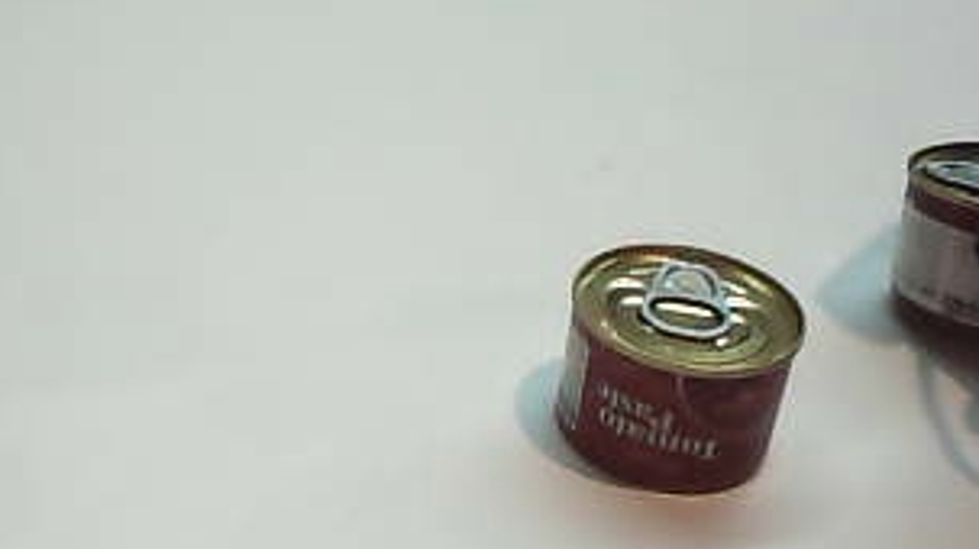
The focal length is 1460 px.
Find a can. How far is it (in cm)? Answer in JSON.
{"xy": [686, 337], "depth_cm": 33.8}
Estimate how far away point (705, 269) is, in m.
0.364
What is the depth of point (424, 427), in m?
0.365
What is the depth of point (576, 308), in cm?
34.7
